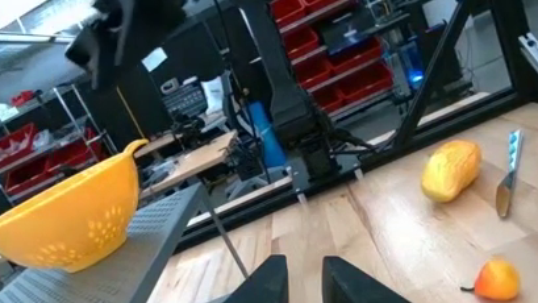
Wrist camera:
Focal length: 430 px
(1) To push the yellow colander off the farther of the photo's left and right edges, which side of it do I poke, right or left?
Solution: left
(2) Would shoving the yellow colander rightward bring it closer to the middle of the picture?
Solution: yes
